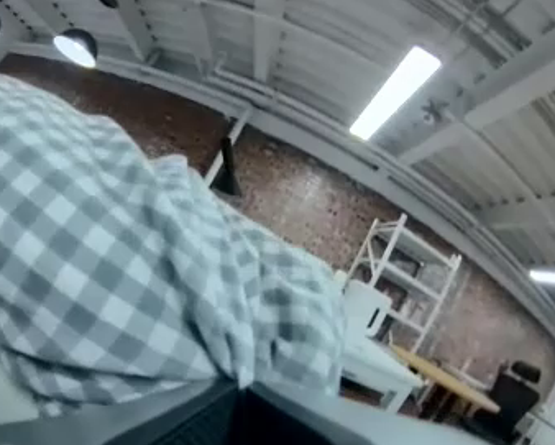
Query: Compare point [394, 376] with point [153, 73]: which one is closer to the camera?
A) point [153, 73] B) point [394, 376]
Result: B
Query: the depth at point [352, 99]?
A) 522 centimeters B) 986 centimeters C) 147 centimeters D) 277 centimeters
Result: D
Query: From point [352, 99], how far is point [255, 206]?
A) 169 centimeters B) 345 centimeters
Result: A
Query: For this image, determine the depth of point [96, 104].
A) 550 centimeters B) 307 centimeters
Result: B
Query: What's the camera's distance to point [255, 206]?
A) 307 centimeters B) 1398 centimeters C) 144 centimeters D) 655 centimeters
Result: A
